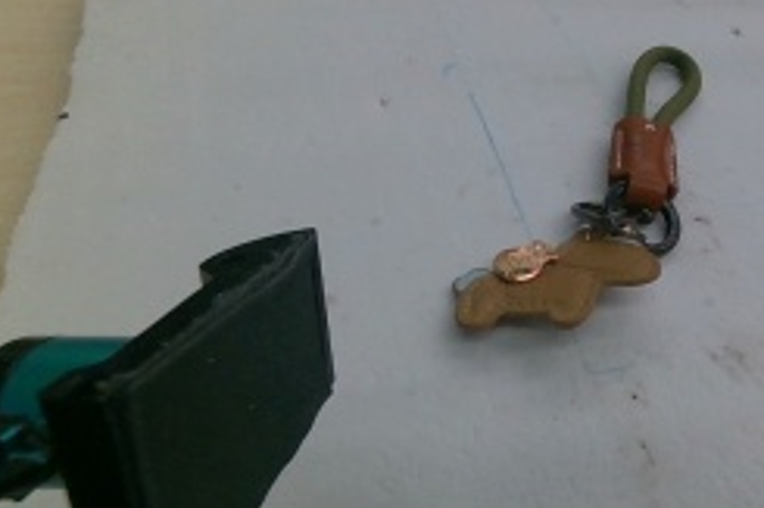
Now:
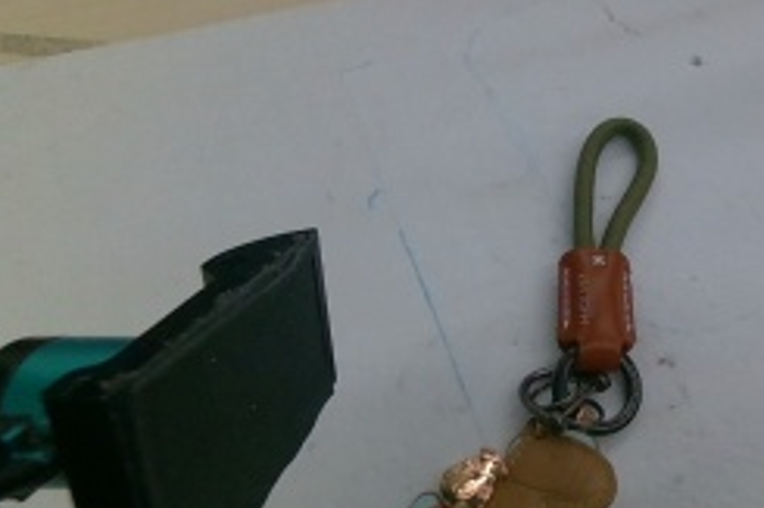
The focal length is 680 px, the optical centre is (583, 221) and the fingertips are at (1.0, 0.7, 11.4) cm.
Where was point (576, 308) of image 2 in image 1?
[628, 155]
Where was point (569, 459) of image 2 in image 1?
[616, 252]
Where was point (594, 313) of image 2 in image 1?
[643, 161]
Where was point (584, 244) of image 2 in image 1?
[637, 116]
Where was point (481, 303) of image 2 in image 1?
[539, 152]
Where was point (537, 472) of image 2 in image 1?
[586, 258]
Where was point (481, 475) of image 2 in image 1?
[533, 258]
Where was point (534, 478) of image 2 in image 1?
[583, 262]
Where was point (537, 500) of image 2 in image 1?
[586, 275]
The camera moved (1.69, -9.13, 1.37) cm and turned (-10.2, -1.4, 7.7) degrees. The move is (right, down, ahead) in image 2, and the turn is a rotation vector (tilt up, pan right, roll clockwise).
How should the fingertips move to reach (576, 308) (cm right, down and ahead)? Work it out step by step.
Match in image 1: (628, 155)
Lens distortion: small
Without the rotation = (628, 155) rotated by (10.2, 1.4, -7.7) degrees = (629, 23)
Shift in y = 23 - 308 = -285 px
Pixels from centre = 23 - 221 = -198 px
Depth = (focal length * move down - pixels from centre * move ahead) / shift = (680 * (-9.13) - (-198) * 1.37) / (-285) = (-6208.4 - (-271.26)) / (-285) = -5937.14 / (-285) = 20.8 cm
Right of the camera = (x - centre x) * depth / focal length = (576 - 583) * 20.8 / 680 = -0.2 cm
Down from the camera = (y - centre y) * depth / focal length = (308 - 221) * 20.8 / 680 = 2.7 cm
Offset = (right, down, depth) - fingertips = (-0.2, 2.7, 20.8) - (1.0, 0.7, 11.4) = (-1.2, 2.0, 9.4) cm
Between the fingers? no
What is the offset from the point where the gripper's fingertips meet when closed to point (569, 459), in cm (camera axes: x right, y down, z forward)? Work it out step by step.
Match in image 1: (616, 252)
Lens distortion: small
Without the rotation = (616, 252) rotated by (10.2, 1.4, -7.7) degrees = (629, 125)
Shift in y = 125 - 459 = -334 px
Pixels from centre = 125 - 221 = -96 px
Depth = (focal length * move down - pixels from centre * move ahead) / shift = (680 * (-9.13) - (-96) * 1.37) / (-334) = (-6208.4 - (-131.52)) / (-334) = -6076.88 / (-334) = 18.2 cm
Right of the camera = (x - centre x) * depth / focal length = (569 - 583) * 18.2 / 680 = -0.4 cm
Down from the camera = (y - centre y) * depth / focal length = (459 - 221) * 18.2 / 680 = 6.4 cm
Offset = (right, down, depth) - fingertips = (-0.4, 6.4, 18.2) - (1.0, 0.7, 11.4) = (-1.4, 5.7, 6.8) cm
Between the fingers? no
